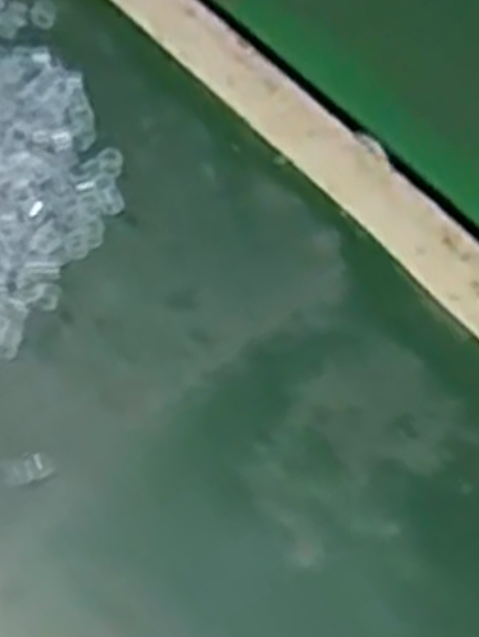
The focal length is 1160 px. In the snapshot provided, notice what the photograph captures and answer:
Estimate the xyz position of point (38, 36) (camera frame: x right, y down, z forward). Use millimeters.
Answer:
(-85, -117, 505)

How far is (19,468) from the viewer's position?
405mm

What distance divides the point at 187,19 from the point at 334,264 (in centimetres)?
13.8

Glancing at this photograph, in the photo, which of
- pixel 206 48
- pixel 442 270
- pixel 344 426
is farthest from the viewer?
pixel 206 48

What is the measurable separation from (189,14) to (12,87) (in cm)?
8.9

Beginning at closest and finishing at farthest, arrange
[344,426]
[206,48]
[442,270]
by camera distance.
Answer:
1. [344,426]
2. [442,270]
3. [206,48]

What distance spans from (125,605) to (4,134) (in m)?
0.20

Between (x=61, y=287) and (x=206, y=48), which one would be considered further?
(x=206, y=48)

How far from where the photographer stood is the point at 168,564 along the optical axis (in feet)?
1.28

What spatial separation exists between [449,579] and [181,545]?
94 mm

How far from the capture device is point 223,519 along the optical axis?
0.40 metres

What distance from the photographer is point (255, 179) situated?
47.5 centimetres

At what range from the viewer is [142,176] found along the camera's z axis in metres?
0.47

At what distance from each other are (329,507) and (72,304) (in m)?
0.12

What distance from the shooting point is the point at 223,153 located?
1.570 feet

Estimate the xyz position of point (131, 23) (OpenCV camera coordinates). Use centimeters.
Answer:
(-4.7, -12.4, 51.6)

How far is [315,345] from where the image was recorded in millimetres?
442

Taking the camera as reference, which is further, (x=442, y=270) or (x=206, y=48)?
(x=206, y=48)

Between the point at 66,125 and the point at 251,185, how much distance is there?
78 mm

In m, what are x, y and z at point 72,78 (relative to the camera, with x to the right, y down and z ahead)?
(-0.068, -0.097, 0.490)

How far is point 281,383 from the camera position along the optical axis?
0.43m

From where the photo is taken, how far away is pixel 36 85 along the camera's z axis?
0.49 m
